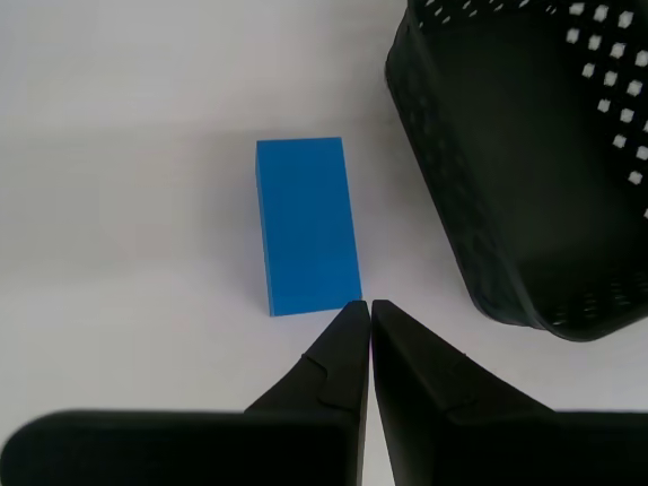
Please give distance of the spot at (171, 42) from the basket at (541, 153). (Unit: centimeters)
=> About 22.9 centimeters apart.
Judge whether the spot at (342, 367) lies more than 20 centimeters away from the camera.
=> no
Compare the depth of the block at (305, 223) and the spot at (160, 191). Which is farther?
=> The spot at (160, 191), I'd say.
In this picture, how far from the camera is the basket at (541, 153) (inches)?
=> 10.8 inches from the camera.
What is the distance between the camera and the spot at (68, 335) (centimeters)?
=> Depth: 21.6 centimeters.
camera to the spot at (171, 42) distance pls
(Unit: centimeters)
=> 24.6 centimeters.
